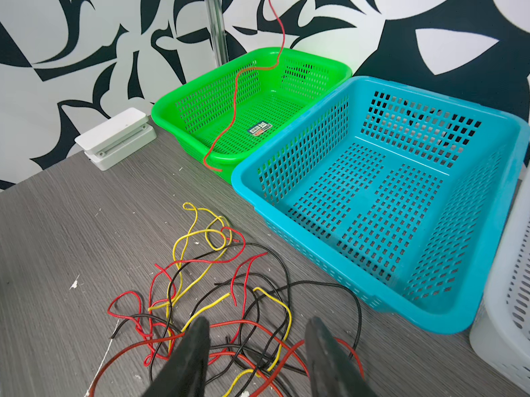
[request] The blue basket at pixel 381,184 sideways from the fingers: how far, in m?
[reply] About 0.204 m right.
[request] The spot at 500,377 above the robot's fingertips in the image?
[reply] No.
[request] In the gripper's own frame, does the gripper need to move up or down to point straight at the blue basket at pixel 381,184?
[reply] It's down.
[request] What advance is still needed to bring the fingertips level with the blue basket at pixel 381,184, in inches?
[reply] Estimated 11.6 in.
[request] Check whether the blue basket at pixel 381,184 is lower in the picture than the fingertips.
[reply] No.
